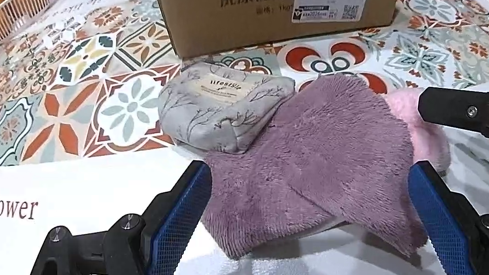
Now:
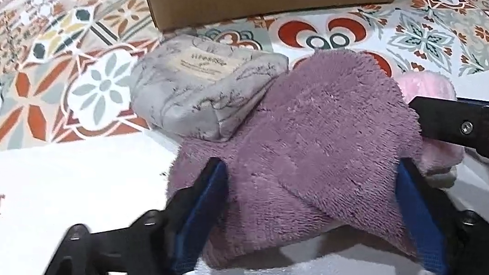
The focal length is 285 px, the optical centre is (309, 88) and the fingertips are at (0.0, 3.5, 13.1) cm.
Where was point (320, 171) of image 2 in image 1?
[320, 175]
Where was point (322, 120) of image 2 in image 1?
[321, 134]
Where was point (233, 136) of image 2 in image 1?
[248, 149]
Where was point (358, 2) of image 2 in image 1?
[358, 26]
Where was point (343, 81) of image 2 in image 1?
[337, 101]
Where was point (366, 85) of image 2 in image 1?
[356, 103]
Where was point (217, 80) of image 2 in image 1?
[234, 102]
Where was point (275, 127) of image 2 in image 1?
[285, 141]
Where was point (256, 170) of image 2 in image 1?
[270, 176]
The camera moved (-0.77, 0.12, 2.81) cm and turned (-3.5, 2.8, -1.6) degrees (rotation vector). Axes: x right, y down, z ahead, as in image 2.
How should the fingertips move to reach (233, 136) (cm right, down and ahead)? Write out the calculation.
Match in image 1: (248, 149)
Lens distortion: small
Without the rotation = (248, 149) rotated by (3.5, -2.8, 1.6) degrees = (233, 130)
Parallax in y = 130 - 136 = -6 px, too small to triangulate
Estimated depth ≈ 13.8 cm
Right of the camera = (x - centre x) × depth / focal length = (233 - 309) × 13.8 / 285 = -3.7 cm
Down from the camera = (y - centre y) × depth / focal length = (136 - 88) × 13.8 / 285 = 2.3 cm
Offset = (right, down, depth) - fingertips = (-3.7, 2.3, 13.8) - (0.0, 3.5, 13.1) = (-3.7, -1.2, 0.7) cm
Would closing now pinch that exact spot? maybe
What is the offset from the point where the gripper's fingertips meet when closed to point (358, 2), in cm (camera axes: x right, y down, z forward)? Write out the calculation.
Match in image 1: (358, 26)
Lens distortion: small
Without the rotation = (358, 26) rotated by (3.5, -2.8, 1.6) degrees = (346, 9)
Parallax in x = 346 - 358 = -12 px
Pixels from centre = 346 - 309 = 37 px
Depth = (focal length × move right - pixels from centre × move ahead) / parallax = (285 × (-0.77) - 37 × 2.81) / (-12) = (-219.45 - 103.97) / (-12) = -323.42 / (-12) = 27.0 cm
Right of the camera ≈ 4.7 cm
Down from the camera ≈ -8.5 cm
Offset = (right, down, depth) - fingertips = (4.7, -8.5, 27.0) - (0.0, 3.5, 13.1) = (4.7, -12.0, 13.9) cm
Would closing now pinch that exact spot? no
